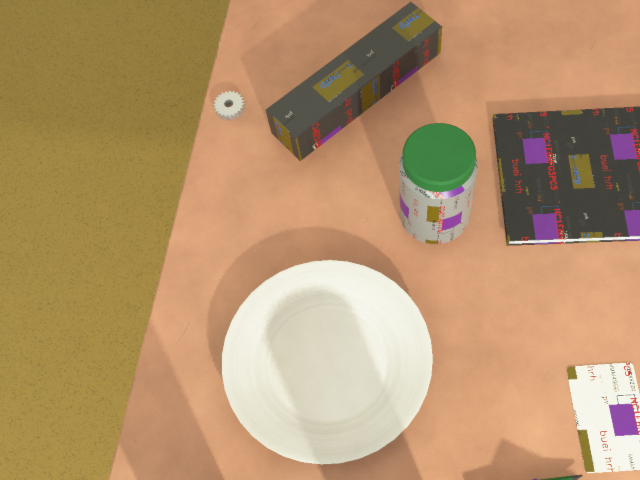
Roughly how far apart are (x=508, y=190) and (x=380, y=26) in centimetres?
20.6

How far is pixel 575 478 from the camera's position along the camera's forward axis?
2.046 feet

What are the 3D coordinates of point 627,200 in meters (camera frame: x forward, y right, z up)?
(0.722, 0.274, 0.035)

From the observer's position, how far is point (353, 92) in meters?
0.761

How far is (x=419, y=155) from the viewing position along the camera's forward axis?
0.646 meters

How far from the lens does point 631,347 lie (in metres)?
0.674

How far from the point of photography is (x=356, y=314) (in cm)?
70.4

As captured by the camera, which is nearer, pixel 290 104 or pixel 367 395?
pixel 367 395

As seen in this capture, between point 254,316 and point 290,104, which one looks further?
point 290,104

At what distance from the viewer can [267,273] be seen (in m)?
0.733

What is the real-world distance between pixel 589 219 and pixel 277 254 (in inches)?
11.04

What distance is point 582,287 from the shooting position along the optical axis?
70.1cm

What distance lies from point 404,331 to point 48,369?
102.6cm

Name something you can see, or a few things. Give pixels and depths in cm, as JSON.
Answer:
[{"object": "jar", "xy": [437, 182], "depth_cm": 63.4}, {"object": "plate", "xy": [327, 362], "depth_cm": 68.8}]

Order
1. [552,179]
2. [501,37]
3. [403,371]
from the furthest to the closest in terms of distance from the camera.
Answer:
[501,37] > [552,179] > [403,371]

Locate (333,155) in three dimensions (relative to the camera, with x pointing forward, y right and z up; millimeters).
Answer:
(782, 13, 82)

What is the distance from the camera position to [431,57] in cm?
81.6

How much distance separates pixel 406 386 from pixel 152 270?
1.007m
